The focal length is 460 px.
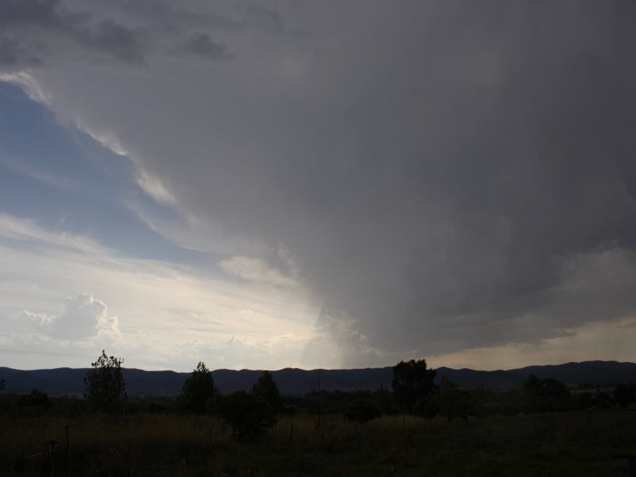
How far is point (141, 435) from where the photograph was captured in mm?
20330

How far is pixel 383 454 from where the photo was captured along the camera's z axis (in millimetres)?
21051

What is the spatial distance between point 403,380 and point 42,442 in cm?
6833

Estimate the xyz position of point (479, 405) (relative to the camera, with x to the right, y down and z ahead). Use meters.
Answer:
(22.12, 23.09, 62.51)

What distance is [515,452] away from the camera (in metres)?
21.7

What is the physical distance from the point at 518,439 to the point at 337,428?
1107cm

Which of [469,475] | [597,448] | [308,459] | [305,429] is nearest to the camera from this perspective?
[469,475]

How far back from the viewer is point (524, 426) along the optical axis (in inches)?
1496

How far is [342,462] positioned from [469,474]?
525 cm

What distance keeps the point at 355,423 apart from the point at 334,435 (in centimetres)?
933

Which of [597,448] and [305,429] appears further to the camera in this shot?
[305,429]

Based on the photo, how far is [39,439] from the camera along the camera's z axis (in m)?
17.0

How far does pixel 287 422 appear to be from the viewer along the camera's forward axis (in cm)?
3195

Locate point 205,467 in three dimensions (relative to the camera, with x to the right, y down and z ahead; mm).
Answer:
(-3995, 8237, 16542)

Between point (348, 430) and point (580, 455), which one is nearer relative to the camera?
point (580, 455)

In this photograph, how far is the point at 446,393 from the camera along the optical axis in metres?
45.9

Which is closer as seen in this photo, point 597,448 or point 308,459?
point 308,459

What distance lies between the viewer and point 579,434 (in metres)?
28.6

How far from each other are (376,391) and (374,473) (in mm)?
62108

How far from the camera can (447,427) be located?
129 feet

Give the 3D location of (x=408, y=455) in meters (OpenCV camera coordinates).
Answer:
(4.12, 9.91, 20.77)

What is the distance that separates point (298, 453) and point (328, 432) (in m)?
5.57

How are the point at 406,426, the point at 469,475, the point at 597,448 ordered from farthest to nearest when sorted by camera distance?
the point at 406,426 > the point at 597,448 > the point at 469,475
